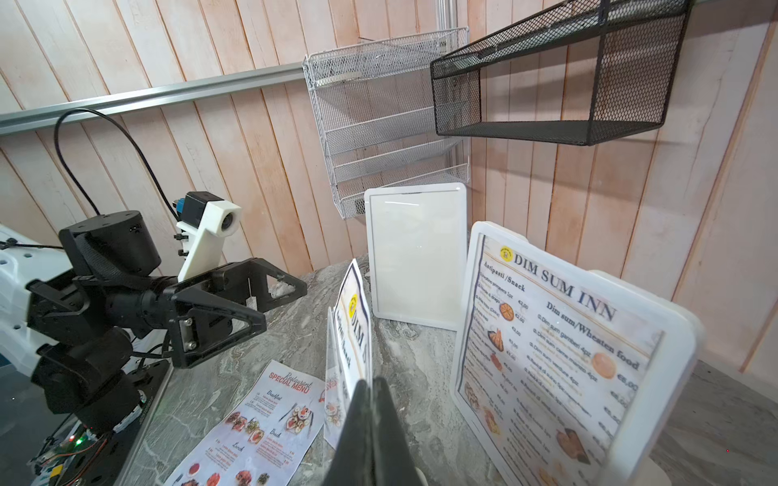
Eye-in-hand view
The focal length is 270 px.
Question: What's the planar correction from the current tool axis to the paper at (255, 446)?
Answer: left 14.9 cm, then down 28.0 cm

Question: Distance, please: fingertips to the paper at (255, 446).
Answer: 34.3 cm

